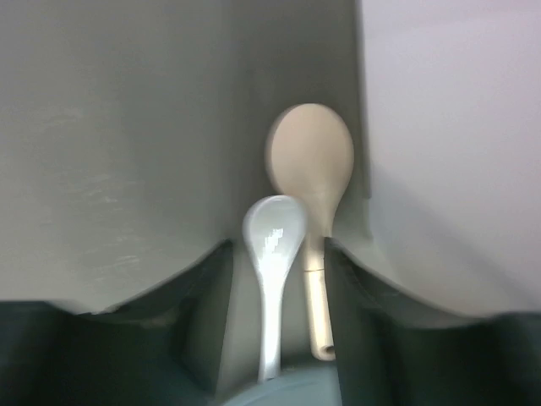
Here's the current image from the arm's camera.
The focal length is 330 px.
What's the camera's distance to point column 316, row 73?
0.125 meters
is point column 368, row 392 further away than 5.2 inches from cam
no
